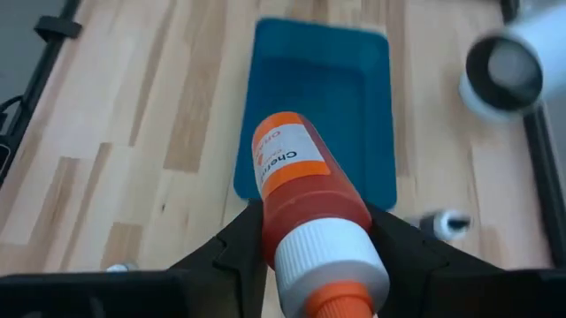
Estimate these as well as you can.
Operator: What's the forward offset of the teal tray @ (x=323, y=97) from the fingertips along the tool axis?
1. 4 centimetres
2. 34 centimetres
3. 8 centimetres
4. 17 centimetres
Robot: 2. 34 centimetres
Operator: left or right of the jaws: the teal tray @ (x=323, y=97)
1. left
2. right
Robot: 2. right
